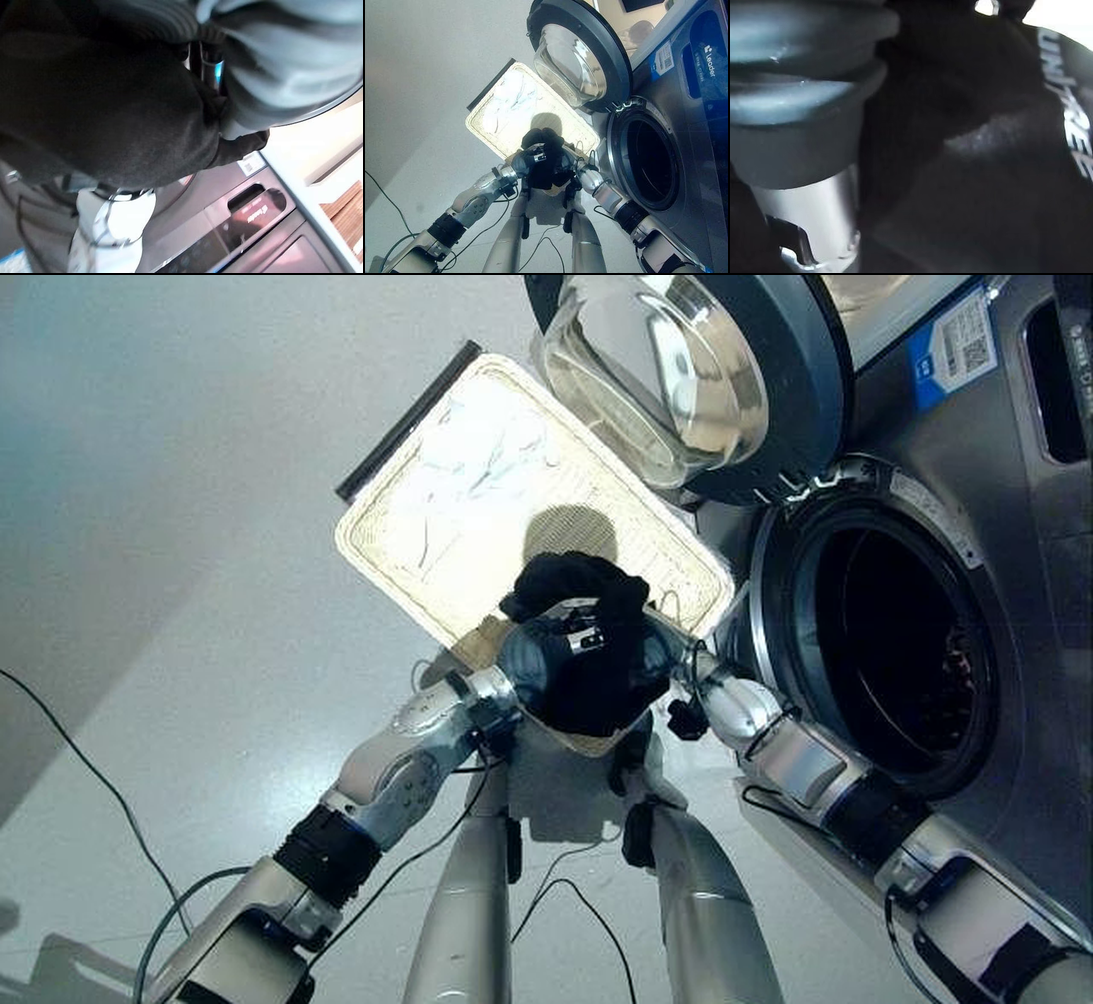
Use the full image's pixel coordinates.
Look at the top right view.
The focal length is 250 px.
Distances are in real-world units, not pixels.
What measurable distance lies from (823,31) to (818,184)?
41 mm

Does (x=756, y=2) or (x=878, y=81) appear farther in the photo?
(x=878, y=81)

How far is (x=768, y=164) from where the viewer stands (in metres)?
0.064

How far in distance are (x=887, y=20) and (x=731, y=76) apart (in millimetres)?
37

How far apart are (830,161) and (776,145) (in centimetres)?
1.4

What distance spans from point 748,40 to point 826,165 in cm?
3.4

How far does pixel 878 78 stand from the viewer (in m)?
0.067

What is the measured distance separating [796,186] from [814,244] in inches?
1.01

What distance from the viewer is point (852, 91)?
6.1 cm

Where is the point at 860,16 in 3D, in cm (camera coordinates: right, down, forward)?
(-1.1, -2.6, 5.5)

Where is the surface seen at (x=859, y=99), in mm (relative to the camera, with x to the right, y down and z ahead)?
(-13, -9, 64)

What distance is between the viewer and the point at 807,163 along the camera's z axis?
6.5cm

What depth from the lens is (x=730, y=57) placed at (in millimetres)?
50

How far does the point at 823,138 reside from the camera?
63mm

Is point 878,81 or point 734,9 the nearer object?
point 734,9

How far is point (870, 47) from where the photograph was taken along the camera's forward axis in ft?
0.210

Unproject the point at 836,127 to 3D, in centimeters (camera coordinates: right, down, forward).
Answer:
(-1.9, -0.2, 6.4)

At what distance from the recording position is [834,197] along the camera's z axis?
0.249 ft

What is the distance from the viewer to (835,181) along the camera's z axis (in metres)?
0.073
